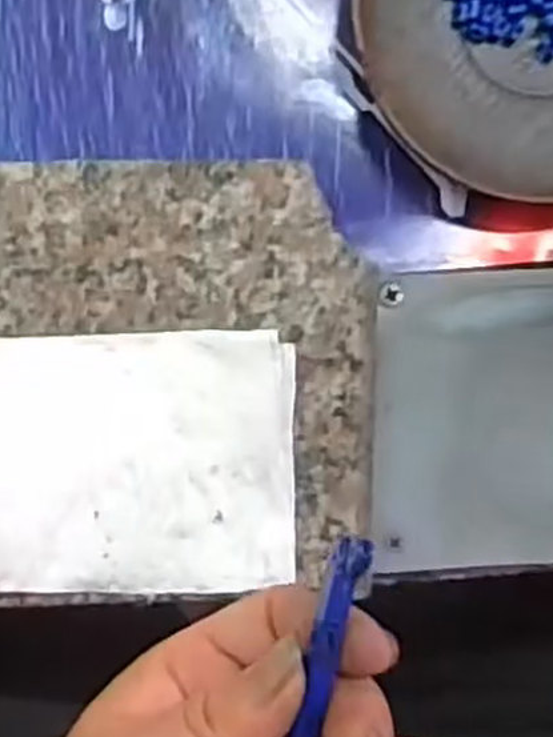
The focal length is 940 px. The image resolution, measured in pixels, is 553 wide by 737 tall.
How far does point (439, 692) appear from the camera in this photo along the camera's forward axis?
1.706ft

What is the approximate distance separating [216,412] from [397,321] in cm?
6.6

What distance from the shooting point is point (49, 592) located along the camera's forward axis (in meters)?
0.273

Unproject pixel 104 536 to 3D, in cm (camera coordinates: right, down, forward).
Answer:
(-5.2, 5.1, 27.9)

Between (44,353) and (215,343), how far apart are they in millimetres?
50

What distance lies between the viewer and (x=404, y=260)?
30.8cm

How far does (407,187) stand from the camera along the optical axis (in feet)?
1.017

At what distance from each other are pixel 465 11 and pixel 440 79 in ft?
0.069

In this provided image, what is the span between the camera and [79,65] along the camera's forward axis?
0.300m

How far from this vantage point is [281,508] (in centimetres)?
27.9

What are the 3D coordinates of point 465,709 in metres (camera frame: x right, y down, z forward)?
(0.103, 0.188, 0.515)

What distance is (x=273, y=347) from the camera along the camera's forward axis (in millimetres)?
271

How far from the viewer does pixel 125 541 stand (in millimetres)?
279

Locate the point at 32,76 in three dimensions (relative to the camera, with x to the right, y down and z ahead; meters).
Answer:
(-0.077, -0.090, 0.298)

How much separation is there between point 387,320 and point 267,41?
0.307ft

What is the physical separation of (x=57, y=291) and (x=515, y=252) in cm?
14.2

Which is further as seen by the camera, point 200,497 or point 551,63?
point 551,63

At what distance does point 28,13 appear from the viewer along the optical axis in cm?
29.9

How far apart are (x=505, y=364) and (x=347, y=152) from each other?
83mm
